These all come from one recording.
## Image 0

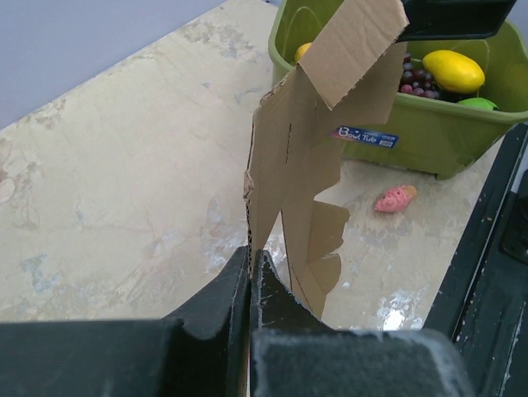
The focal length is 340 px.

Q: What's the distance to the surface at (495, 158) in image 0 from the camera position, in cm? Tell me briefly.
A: Its depth is about 59.6 cm.
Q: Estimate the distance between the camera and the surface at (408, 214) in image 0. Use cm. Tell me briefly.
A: 51.8 cm.
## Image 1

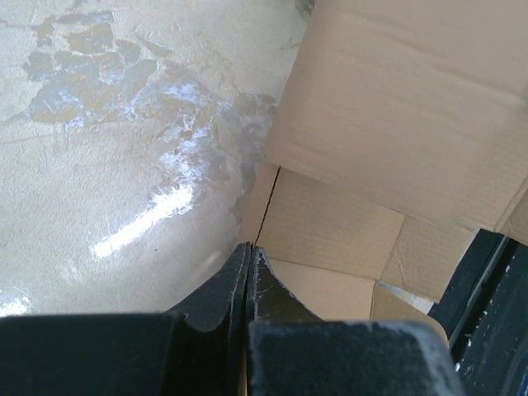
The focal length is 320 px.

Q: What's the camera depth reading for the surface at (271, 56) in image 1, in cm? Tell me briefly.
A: Somewhere near 25.6 cm.
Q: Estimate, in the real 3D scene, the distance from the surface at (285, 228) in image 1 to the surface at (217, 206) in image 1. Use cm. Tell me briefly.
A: They're about 4.6 cm apart.
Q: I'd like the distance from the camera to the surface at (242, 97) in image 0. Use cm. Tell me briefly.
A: Close to 63.8 cm.
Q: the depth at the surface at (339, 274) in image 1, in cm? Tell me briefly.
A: I'd say 21.6 cm.
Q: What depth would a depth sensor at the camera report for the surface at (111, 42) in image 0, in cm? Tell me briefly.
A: Roughly 64.2 cm.
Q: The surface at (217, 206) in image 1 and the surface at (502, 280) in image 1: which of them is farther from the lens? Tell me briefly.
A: The surface at (502, 280) in image 1, by depth.
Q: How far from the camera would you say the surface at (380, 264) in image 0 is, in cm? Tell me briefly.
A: About 47.0 cm from the camera.
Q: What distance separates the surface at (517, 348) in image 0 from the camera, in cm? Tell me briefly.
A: It's about 41.1 cm away.
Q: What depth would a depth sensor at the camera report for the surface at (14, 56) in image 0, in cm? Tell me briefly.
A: It's roughly 52.3 cm from the lens.
